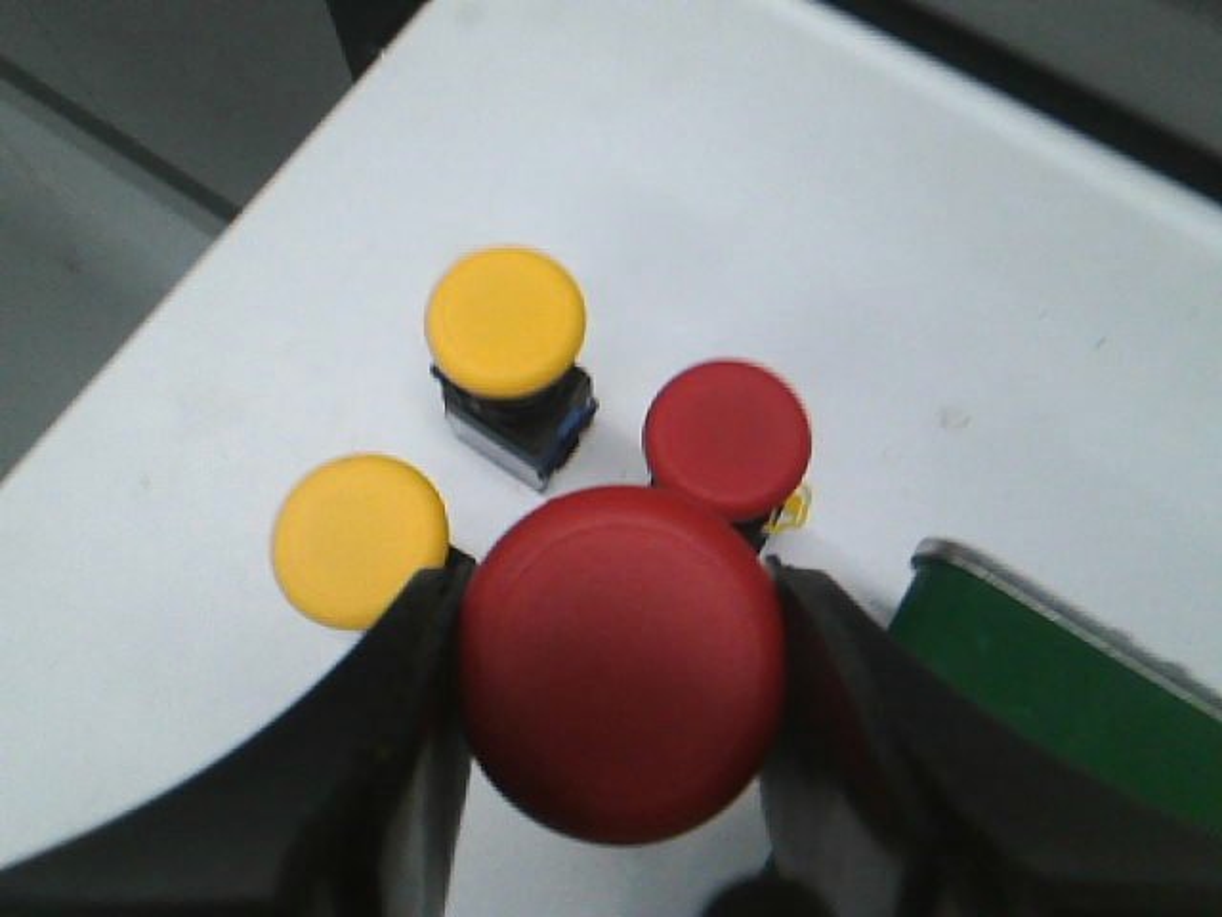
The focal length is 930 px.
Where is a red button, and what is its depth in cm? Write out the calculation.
Location: (621, 667)
Endpoints: (621, 488), (621, 841)
Size in pixels = 841 − 488 = 353 px
Real size ≈ 3.9 cm
Depth = focal length × real size ÷ size in pixels = 930 × 3.9 ÷ 353 = 10.3 cm
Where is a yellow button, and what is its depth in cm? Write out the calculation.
Location: (363, 524)
Endpoints: (286, 595), (424, 478)
Size in pixels = √((424 − 286)² + (595 − 478)²) = 181 px
Real size ≈ 3.8 cm
Depth = focal length × real size ÷ size in pixels = 930 × 3.8 ÷ 181 = 19.5 cm
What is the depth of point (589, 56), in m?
0.345
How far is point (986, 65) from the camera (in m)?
0.340
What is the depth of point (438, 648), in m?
0.099
